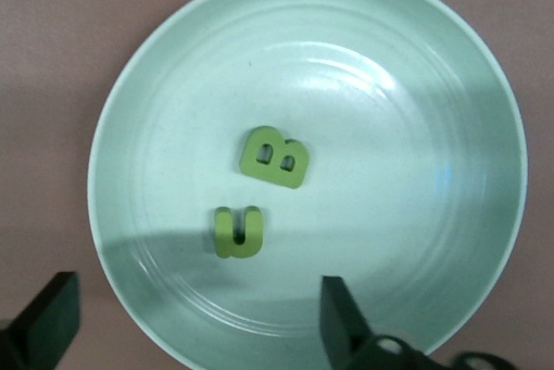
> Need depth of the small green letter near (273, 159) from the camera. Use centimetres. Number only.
19.6
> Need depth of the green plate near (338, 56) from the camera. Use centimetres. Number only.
19.8
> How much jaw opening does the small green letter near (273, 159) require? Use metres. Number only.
0.021
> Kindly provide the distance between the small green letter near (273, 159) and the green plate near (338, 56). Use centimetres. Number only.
5.7
